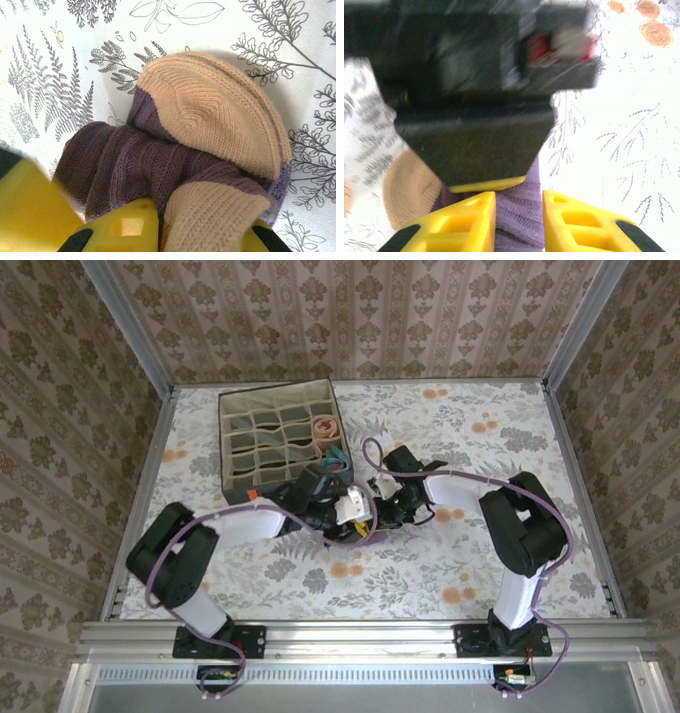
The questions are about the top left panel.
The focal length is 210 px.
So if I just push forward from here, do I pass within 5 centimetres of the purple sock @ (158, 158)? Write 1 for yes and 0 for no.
1
